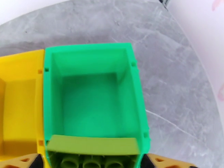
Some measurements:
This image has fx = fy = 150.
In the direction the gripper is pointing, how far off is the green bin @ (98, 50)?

13.5 centimetres.

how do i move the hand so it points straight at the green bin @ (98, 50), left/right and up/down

Right by 0.8 centimetres, then up by 4.5 centimetres.

